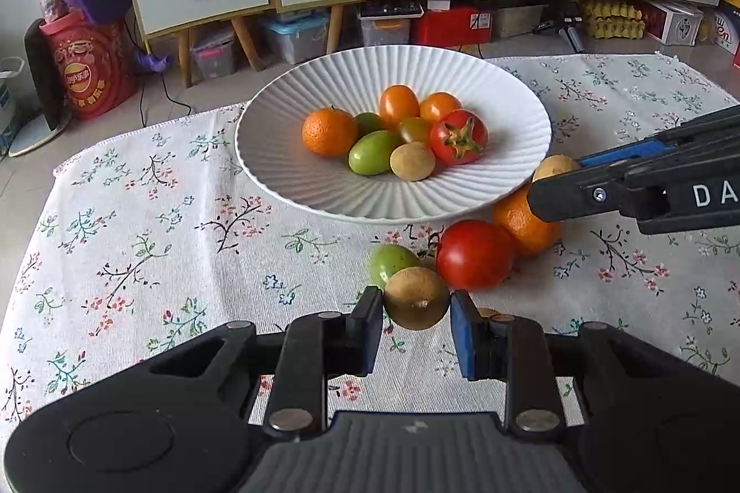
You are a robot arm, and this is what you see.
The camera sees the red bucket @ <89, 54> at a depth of 86.5 centimeters.
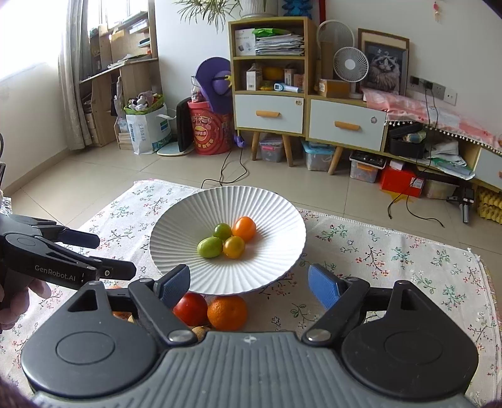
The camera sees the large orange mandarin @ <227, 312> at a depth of 21.6 centimeters.
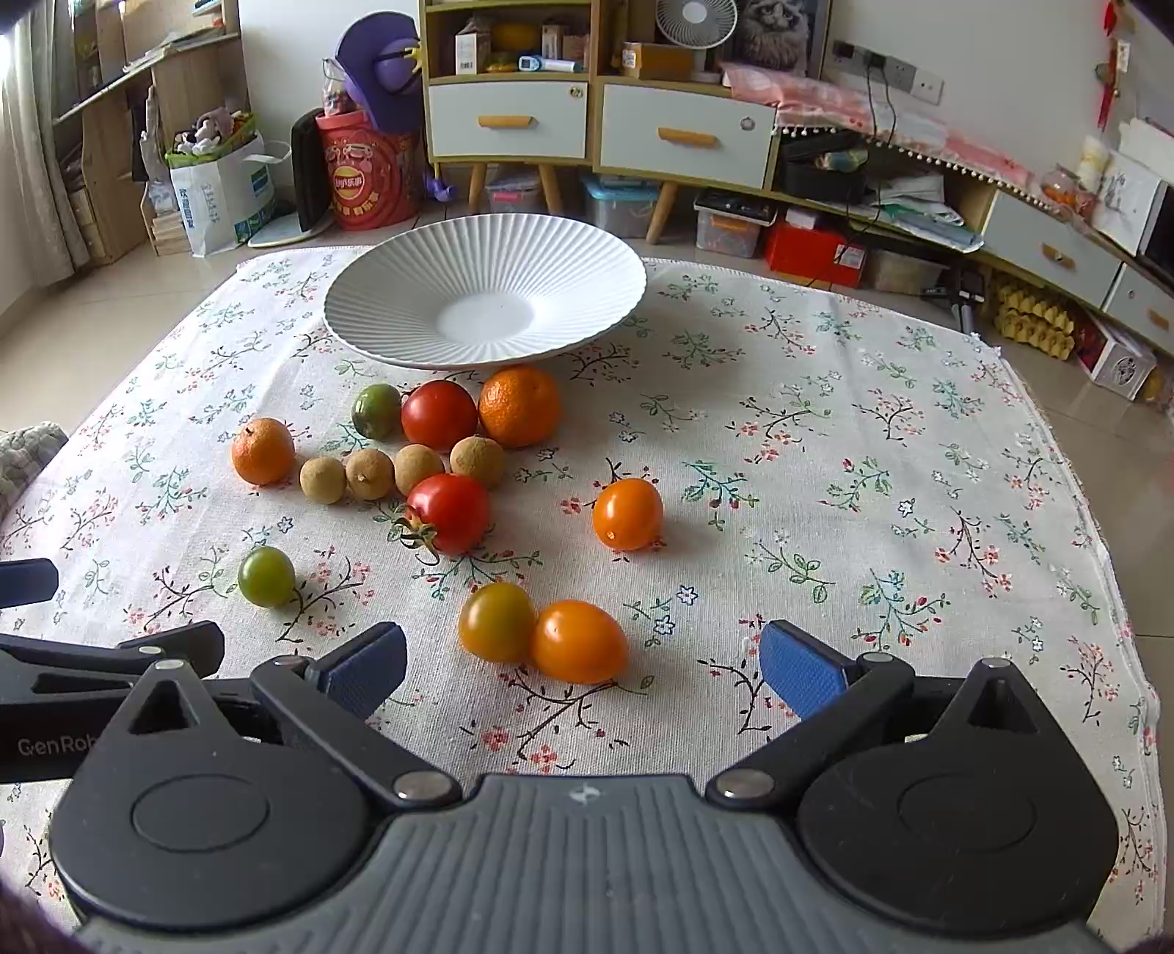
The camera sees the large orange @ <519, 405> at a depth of 25.8 centimeters.
